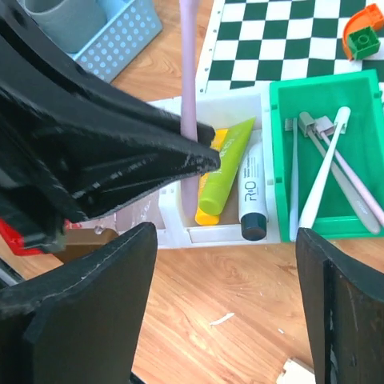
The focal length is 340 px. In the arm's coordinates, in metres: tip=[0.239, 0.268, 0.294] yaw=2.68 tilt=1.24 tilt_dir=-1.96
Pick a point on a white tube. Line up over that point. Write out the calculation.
White tube: pixel (252, 188)
Going straight down, the gripper lands at: (284, 285)
Offset right in the image ≈ -0.024 m
Offset up in the image ≈ 0.101 m
Image right, in the arm's axes = (cos(yaw), sin(yaw)) = (cos(2.68), sin(2.68)) = (-0.895, 0.445)
Image up, in the arm's axes = (-sin(yaw), cos(yaw)) = (-0.445, -0.895)
Move = offset right × image right + offset up × image up = -0.024 × (-0.895, 0.445) + 0.101 × (-0.445, -0.895) = (-0.023, -0.101) m
Target = tip + move = (0.239, 0.268) + (-0.023, -0.101) = (0.216, 0.167) m
Length of the move = √((-0.023)² + (-0.101)²) = 0.104 m
Lined up before the move (within 0.02 m)? 0.104 ≥ 0.02, so no
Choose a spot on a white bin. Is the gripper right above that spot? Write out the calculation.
White bin: pixel (170, 220)
Going straight down, the gripper lands at: (284, 285)
Offset right in the image ≈ -0.121 m
Offset up in the image ≈ 0.070 m
Image right, in the arm's axes = (cos(yaw), sin(yaw)) = (cos(2.68), sin(2.68)) = (-0.895, 0.445)
Image up, in the arm's axes = (-sin(yaw), cos(yaw)) = (-0.445, -0.895)
Move = offset right × image right + offset up × image up = -0.121 × (-0.895, 0.445) + 0.070 × (-0.445, -0.895) = (0.077, -0.116) m
Target = tip + move = (0.239, 0.268) + (0.077, -0.116) = (0.316, 0.152) m
Length of the move = √(0.077² + (-0.116)²) = 0.139 m
Lined up (within 0.02 m)? 0.139 ≥ 0.02, so no
